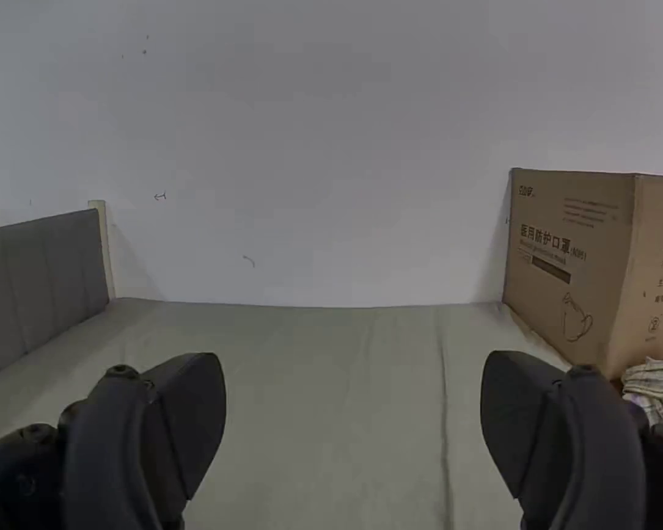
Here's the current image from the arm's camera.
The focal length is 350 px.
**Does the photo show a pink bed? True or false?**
False.

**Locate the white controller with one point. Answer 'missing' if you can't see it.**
missing

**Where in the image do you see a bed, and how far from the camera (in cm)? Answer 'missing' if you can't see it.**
(338, 407), 68.1 cm

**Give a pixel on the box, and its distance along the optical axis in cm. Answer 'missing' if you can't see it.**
(616, 268), 59.3 cm

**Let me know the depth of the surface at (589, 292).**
69.2 cm.

